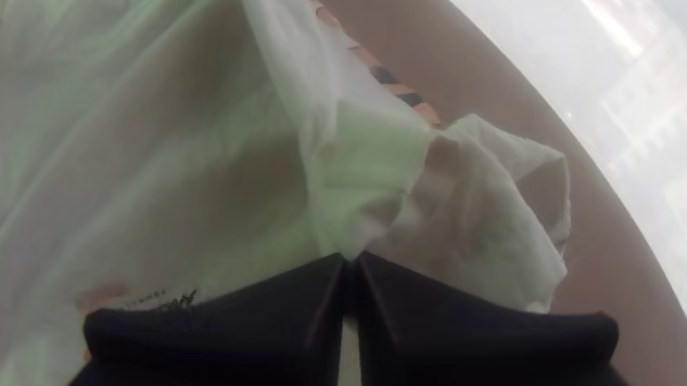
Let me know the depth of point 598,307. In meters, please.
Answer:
0.261 m from the camera.
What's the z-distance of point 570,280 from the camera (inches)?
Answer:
Approximately 10.5 in.
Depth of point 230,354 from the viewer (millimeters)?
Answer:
39 mm, roughly.
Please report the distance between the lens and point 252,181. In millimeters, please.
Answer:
Somewhere near 242 mm.
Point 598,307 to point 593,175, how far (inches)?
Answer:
Approximately 5.5 in.
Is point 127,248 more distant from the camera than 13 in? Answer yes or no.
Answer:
No
